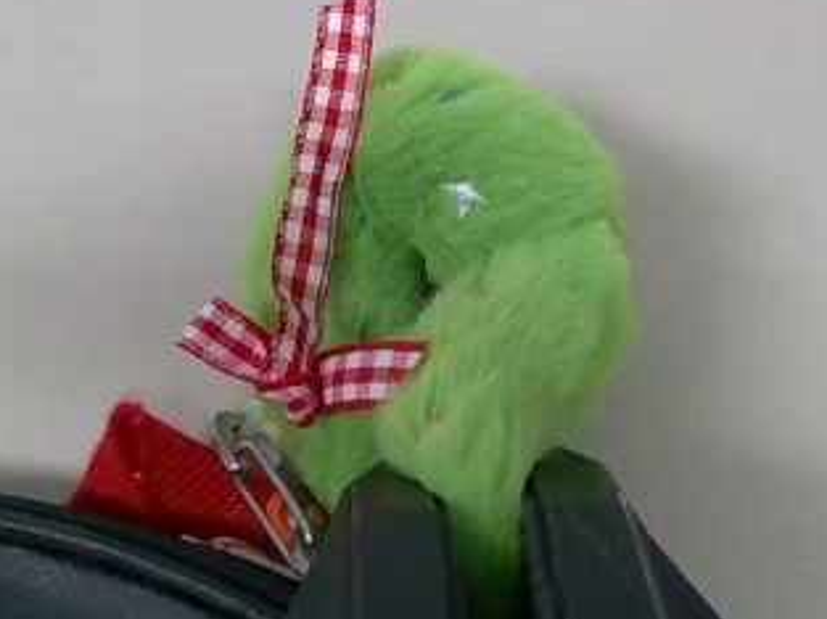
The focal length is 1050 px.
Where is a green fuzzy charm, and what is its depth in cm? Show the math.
Pixel: (482, 226)
Edge pixels: (330, 276), (618, 366)
Apparent size = sqrt((618 - 330)^2 + (366 - 276)^2) = 302 px
True size: about 3.0 cm
Depth = focal length * true size / apparent size = 1050 * 3.0 / 302 = 10.4 cm
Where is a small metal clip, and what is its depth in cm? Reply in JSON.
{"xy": [270, 485], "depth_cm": 10.6}
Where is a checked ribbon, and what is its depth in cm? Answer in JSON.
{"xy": [281, 361], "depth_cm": 10.2}
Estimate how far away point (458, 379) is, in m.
0.087
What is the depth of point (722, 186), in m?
0.115
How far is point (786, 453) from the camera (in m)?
0.105
